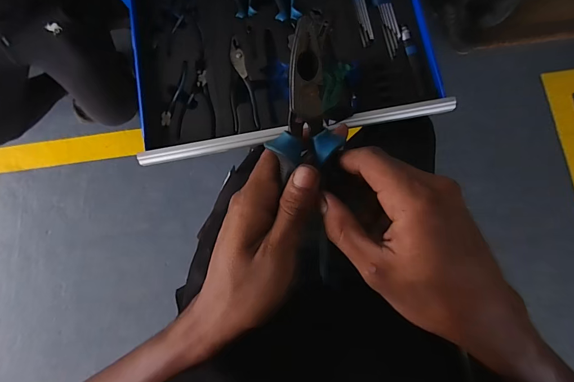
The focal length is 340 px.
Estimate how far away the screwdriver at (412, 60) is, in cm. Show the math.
Edges: (404, 26), (422, 96)
Physical size parallel to the image plane ≈ 14.6 cm
Size in pixels = √((422 − 404)² + (96 − 26)²) = 72 px
Distance from the camera = focal length × physical size / size in pixels = 340 × 14.6 / 72 = 68.9 cm
